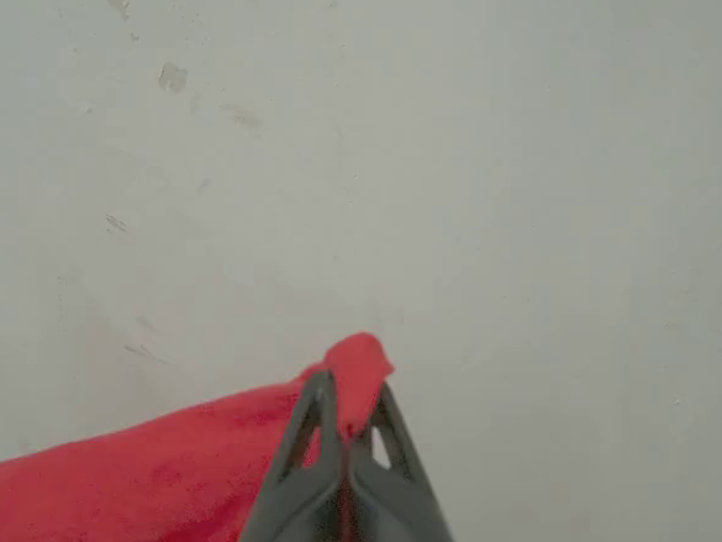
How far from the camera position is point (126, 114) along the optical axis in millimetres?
392

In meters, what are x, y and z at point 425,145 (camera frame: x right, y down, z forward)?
(0.039, -0.076, 0.378)

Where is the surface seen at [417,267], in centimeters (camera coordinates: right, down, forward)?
(3.6, -0.2, 39.9)

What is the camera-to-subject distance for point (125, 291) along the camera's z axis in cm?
42.4

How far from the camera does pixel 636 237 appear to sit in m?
0.381

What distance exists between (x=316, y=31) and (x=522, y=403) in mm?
276

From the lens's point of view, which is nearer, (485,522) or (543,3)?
(543,3)

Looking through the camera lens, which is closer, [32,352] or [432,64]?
[432,64]

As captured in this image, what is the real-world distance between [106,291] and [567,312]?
31.4cm

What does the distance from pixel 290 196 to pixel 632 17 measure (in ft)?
0.714

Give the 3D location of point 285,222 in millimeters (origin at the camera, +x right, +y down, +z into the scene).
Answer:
(-49, -31, 401)

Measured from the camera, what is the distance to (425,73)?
36.5 cm

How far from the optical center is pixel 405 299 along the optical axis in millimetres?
407

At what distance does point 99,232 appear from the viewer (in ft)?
1.359

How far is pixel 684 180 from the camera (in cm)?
36.7

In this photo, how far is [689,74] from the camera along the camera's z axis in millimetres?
343

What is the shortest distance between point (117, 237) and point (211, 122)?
103mm

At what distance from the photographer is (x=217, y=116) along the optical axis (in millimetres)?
387

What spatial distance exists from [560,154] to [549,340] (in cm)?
12.0

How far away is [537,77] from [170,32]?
0.219 m
